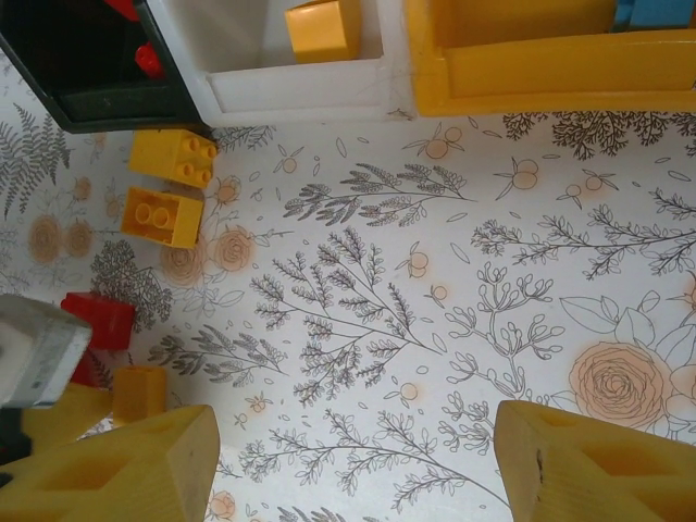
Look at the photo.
### Should a hand pushing the red brick near x=98, y=318 toward the gripper rest on its left side, camera's view?
Yes

### Want the black tray near x=109, y=103 closer to the image centre? Push it from which side, right or left?
Left

